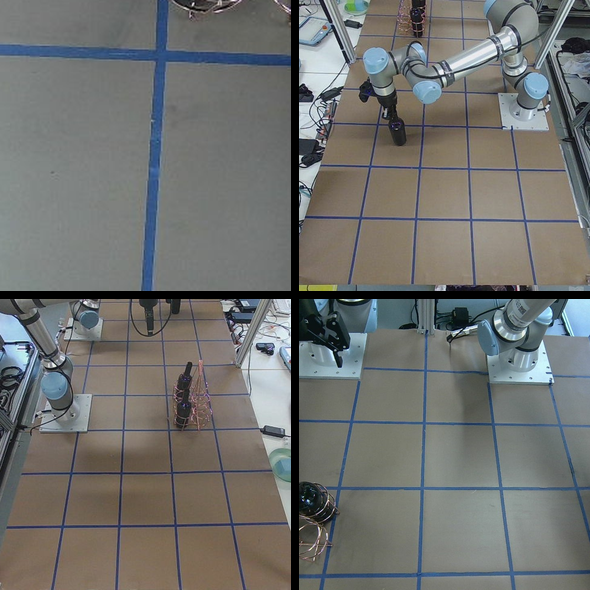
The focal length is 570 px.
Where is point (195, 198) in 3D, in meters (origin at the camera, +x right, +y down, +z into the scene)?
(0.045, 0.049, 0.531)

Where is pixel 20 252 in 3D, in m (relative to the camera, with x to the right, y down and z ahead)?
(-0.116, 0.099, 0.524)

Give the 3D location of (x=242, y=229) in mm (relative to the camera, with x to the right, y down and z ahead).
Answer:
(88, 77, 537)

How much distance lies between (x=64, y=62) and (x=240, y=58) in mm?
158

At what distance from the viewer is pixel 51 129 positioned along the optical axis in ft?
1.689

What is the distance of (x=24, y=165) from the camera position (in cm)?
51.6

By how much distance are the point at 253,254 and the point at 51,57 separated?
10.18 inches

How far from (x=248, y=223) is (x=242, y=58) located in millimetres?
150

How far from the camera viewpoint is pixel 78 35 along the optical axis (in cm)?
50.8

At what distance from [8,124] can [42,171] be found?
0.053 metres

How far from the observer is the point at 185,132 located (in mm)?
524

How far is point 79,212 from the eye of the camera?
52.5 cm

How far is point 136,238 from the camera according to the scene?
0.531 m

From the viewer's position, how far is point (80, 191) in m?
0.523

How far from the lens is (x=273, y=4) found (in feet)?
1.697

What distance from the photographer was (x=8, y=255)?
20.63 inches

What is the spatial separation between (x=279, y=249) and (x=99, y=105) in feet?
0.695

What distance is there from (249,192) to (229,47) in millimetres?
133
